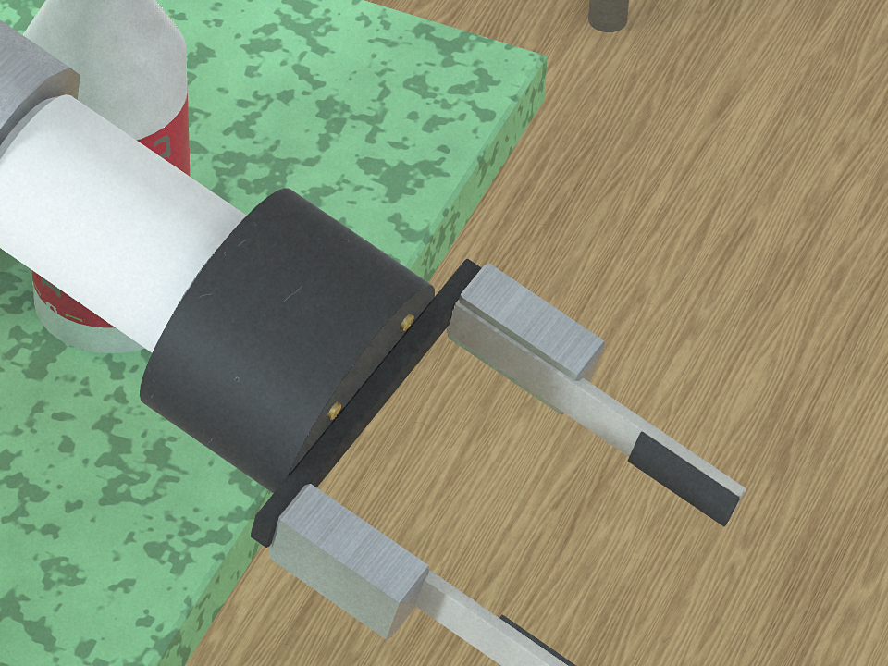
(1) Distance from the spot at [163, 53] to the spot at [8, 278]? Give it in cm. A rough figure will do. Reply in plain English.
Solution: Going straight from the spot at [8, 278] to the spot at [163, 53] covers 16 centimeters.
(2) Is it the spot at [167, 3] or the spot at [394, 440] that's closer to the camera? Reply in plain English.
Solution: The nearer to the camera, of the spot at [167, 3] and the spot at [394, 440], is the spot at [167, 3].
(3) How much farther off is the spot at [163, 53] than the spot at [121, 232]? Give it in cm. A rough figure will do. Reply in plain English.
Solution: The depth of the spot at [163, 53] exceeds that of the spot at [121, 232] by 49 centimeters.
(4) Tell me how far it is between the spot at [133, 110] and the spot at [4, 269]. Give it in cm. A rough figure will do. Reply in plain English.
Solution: The spot at [133, 110] and the spot at [4, 269] sit about 15 centimeters from each other.
